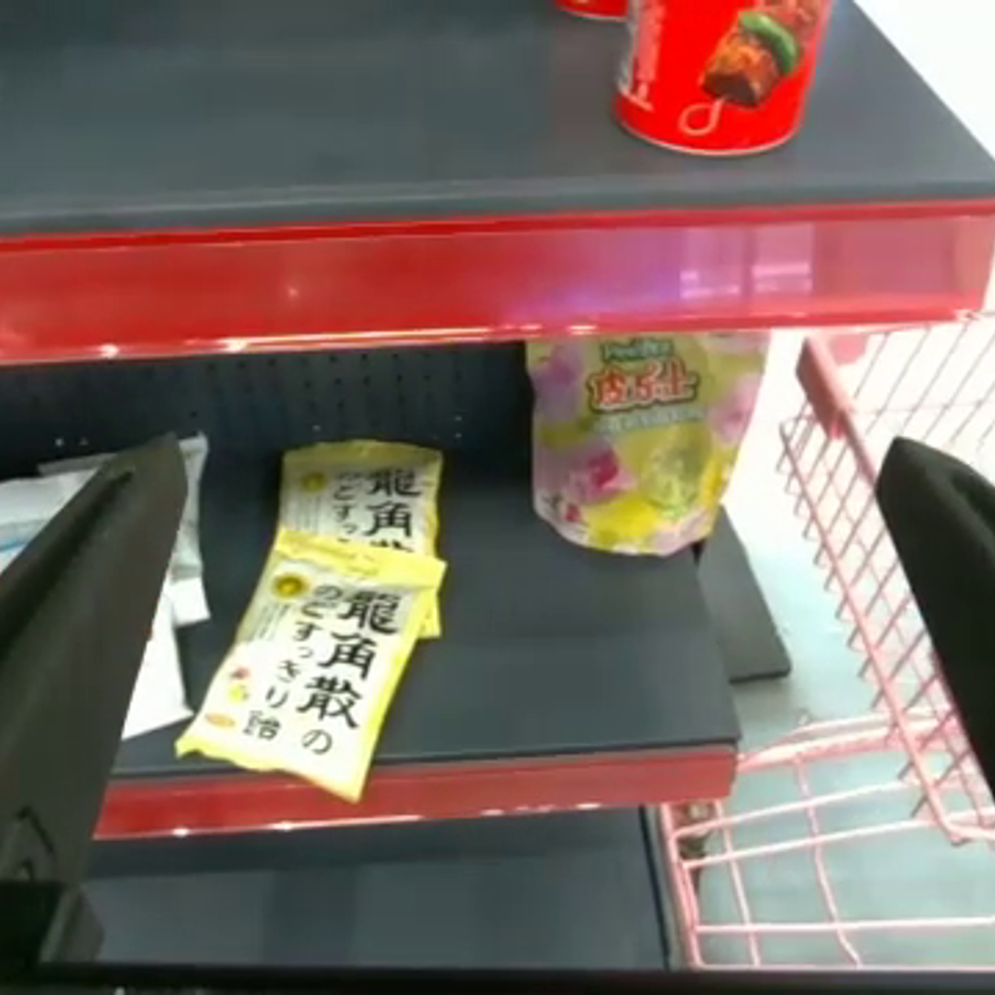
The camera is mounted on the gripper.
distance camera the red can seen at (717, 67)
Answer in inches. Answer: It's about 11.3 in away.
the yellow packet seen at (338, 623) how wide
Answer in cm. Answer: Best guess: 12.0 cm.
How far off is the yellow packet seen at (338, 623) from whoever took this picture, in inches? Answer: Close to 25.5 in.
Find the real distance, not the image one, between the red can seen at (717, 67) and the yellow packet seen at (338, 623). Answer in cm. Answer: Somewhere around 45.4 cm.
